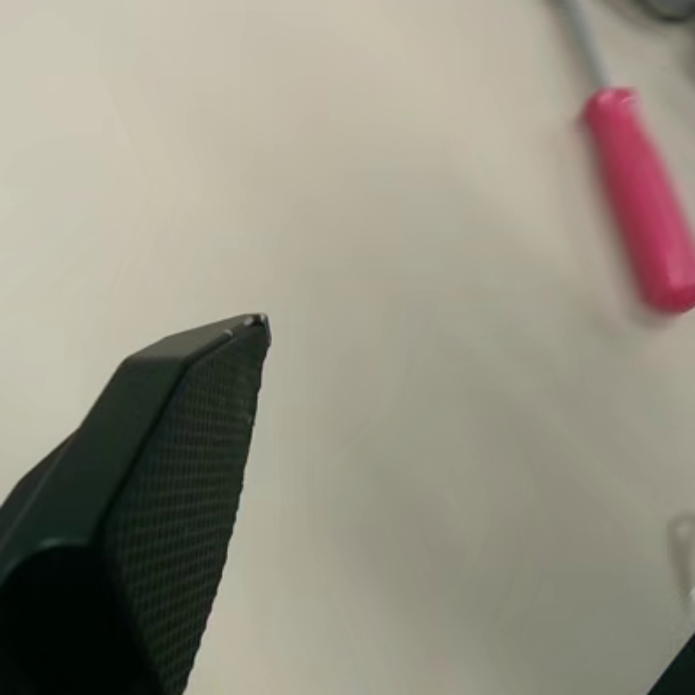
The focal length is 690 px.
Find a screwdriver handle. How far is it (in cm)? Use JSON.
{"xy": [662, 251], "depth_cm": 22.9}
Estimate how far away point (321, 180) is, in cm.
23.5
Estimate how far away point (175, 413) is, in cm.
6.9
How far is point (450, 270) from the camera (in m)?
0.231
